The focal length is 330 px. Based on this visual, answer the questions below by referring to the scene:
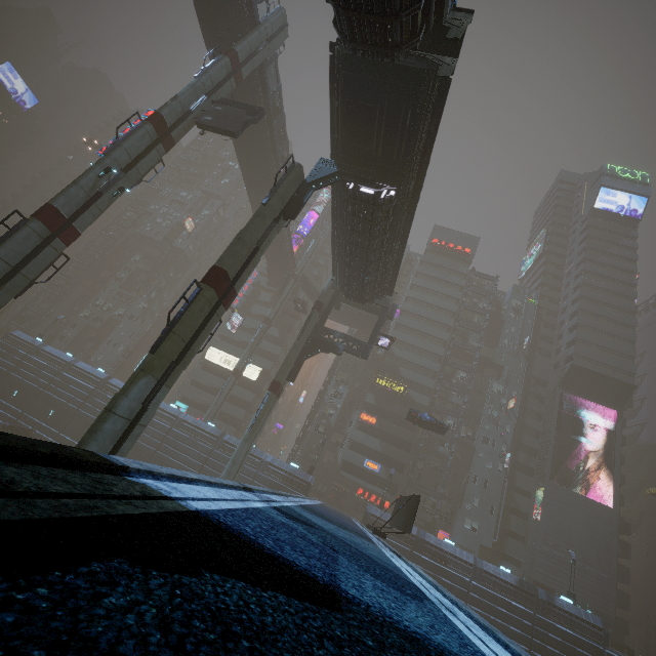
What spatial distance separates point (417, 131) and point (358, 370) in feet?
141

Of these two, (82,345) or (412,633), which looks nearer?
(412,633)

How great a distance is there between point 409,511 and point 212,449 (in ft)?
87.5

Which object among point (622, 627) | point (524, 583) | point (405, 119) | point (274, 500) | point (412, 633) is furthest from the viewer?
point (622, 627)

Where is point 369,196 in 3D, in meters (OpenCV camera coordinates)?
(2.44, -7.73, 19.25)

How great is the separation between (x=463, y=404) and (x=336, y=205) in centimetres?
4108

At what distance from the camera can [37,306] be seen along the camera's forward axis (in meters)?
65.0

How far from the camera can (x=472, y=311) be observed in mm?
59094

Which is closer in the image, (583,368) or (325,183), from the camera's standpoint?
(325,183)

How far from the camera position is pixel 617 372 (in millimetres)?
50312

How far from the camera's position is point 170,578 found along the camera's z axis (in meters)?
1.39

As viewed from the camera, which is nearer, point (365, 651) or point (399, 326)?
point (365, 651)

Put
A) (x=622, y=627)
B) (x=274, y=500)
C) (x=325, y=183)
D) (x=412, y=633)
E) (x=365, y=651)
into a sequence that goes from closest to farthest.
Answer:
(x=365, y=651)
(x=412, y=633)
(x=274, y=500)
(x=325, y=183)
(x=622, y=627)

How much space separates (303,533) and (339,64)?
18.7m

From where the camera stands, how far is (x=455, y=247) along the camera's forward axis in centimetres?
6366

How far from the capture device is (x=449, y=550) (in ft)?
110

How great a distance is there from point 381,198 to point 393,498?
39.7 m

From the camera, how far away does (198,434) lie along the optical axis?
39.5 meters

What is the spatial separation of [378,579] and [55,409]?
168ft

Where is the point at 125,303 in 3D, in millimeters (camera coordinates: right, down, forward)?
(-40117, -4773, 65000)

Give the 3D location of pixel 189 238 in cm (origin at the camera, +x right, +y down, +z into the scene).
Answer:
(-2895, -1870, 6838)

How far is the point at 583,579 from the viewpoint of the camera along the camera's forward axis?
4075cm

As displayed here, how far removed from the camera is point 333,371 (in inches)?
2195
